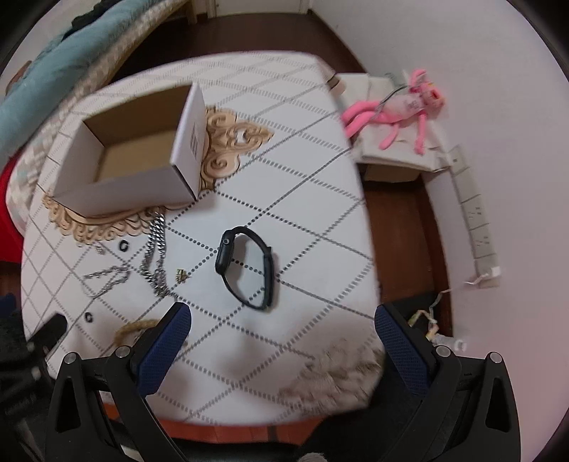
(1) Camera-frame coordinates of the black smartwatch (x forward, y right, z down), in cm?
Solution: (18.4, -4.7, -0.2)
(2) Estimate the offset from the camera to the pink plush toy in cm, expressed along x forward, y right, z down.
Solution: (46.2, 43.8, -45.5)
